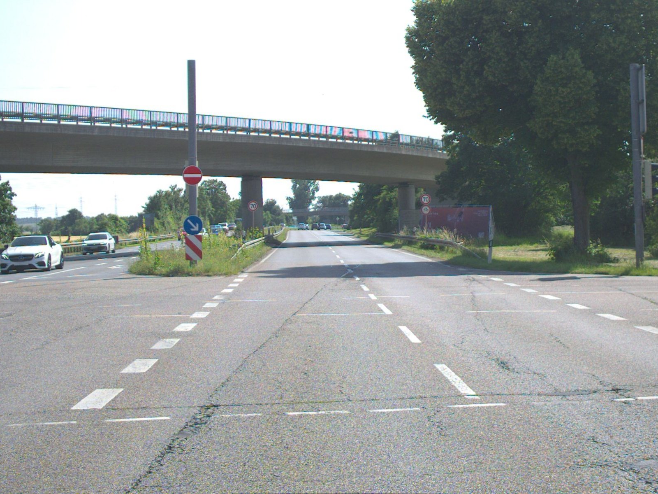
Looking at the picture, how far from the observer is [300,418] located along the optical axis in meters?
11.1

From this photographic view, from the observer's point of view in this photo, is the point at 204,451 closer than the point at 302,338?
Yes

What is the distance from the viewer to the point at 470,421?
1091cm

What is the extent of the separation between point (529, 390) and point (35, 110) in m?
61.2

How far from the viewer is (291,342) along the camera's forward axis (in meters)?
18.3

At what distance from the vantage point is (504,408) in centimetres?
1166

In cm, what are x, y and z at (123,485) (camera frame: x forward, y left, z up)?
(832, 121, -140)

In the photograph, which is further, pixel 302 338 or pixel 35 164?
pixel 35 164

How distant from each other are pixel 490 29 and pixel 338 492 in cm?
4548

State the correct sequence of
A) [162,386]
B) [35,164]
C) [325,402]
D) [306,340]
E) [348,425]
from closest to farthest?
[348,425]
[325,402]
[162,386]
[306,340]
[35,164]

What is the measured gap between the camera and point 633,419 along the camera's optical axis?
36.3 feet

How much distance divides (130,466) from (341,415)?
2.76 metres

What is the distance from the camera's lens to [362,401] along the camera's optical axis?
12.1 meters

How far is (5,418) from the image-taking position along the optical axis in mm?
11207

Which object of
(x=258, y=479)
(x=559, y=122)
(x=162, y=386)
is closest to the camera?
(x=258, y=479)

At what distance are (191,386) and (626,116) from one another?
4105cm

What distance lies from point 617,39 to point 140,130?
33.6m

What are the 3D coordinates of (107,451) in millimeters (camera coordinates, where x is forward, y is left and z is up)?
(9490, 1487, -1367)

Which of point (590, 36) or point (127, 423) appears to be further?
point (590, 36)

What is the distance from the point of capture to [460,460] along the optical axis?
29.8ft

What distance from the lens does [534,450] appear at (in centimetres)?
950

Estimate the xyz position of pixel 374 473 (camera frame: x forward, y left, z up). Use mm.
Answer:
(8695, -278, -1386)

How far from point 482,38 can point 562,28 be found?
9.78 feet
